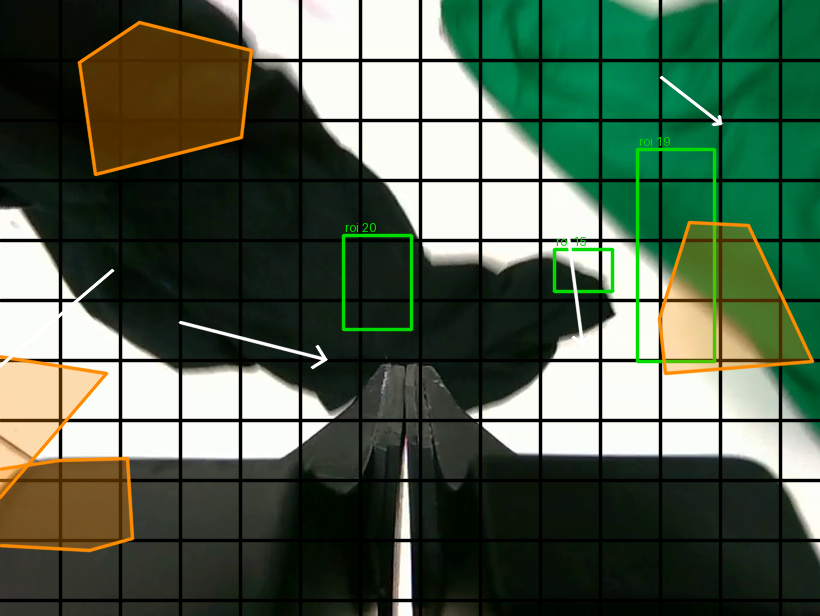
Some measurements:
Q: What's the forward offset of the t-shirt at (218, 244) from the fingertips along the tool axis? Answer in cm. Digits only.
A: 13.9
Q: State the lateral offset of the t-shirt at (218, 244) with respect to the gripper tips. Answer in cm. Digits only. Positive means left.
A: +11.1
